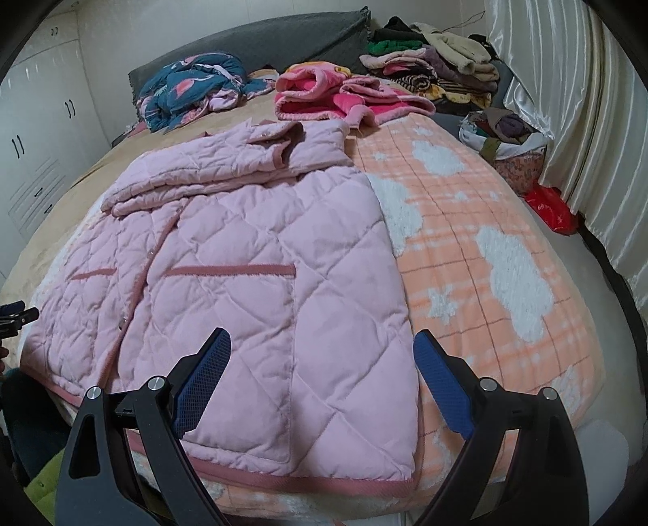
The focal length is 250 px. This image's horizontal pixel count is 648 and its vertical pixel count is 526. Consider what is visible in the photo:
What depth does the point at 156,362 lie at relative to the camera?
162 millimetres

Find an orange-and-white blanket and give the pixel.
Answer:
(487, 259)

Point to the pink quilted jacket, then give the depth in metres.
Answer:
(258, 292), 0.202 metres

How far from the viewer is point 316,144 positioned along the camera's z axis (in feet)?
1.167

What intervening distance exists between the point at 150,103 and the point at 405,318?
5.965 ft

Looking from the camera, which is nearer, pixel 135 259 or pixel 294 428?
pixel 294 428

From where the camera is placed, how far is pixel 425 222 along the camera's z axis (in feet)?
0.913

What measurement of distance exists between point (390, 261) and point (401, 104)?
0.678 m

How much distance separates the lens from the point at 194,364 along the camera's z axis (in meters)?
0.082

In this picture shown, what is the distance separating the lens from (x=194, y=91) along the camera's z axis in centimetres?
90.0

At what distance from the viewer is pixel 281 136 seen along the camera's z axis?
0.361 metres

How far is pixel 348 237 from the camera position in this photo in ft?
0.754

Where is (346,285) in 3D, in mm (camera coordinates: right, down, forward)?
(19, 16, 200)

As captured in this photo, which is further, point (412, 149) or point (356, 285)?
point (412, 149)

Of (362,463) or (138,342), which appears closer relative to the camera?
(362,463)

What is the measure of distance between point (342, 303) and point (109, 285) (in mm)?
286

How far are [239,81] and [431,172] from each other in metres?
1.408

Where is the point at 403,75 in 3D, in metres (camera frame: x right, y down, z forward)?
(0.496, -1.172, 1.132)

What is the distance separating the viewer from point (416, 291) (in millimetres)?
225
